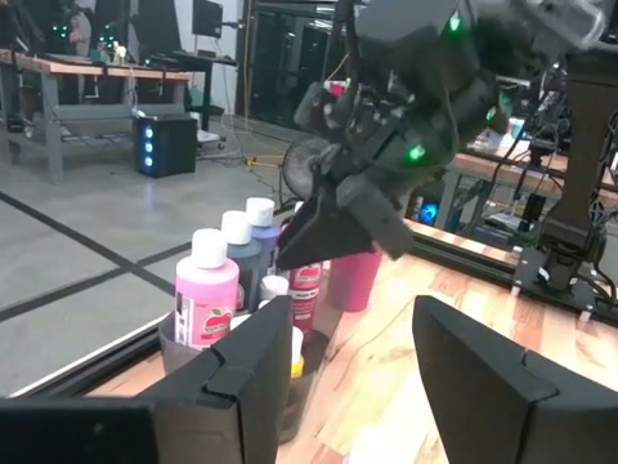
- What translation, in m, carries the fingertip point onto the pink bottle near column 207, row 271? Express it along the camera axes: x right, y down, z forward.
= [-0.100, 0.008, 0.215]
